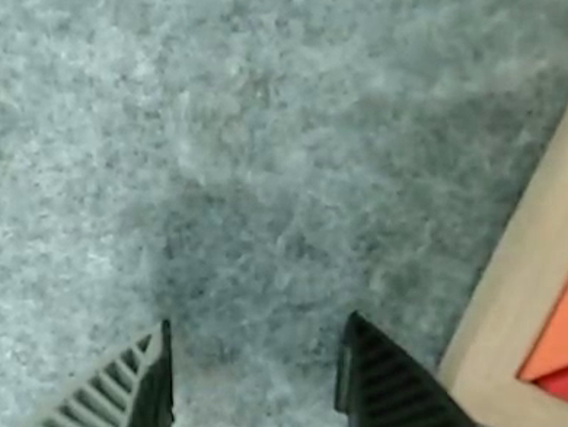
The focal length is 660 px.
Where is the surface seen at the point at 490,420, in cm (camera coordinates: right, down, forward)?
(3.4, 3.5, 11.3)

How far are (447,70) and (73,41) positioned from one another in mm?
59

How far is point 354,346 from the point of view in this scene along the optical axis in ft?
0.350

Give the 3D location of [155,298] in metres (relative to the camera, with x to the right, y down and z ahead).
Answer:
(-0.022, 0.015, 0.113)

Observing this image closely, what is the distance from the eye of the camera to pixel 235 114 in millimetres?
108

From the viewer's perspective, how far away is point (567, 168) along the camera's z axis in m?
0.106

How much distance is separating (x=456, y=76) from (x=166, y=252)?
0.055 m

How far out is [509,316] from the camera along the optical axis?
0.359ft

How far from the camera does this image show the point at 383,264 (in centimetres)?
11.3

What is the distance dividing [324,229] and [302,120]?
1.8 centimetres

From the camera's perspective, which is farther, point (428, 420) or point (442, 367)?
point (442, 367)

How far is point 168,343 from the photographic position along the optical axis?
10.9cm

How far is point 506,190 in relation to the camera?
0.367 feet

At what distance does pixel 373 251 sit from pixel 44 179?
57 millimetres

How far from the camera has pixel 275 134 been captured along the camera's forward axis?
109mm

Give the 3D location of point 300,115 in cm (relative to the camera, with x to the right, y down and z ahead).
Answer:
(0.3, -1.6, 10.8)

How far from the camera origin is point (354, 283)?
114 mm

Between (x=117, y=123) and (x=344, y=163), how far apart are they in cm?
3.8

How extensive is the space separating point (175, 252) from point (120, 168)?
0.056ft
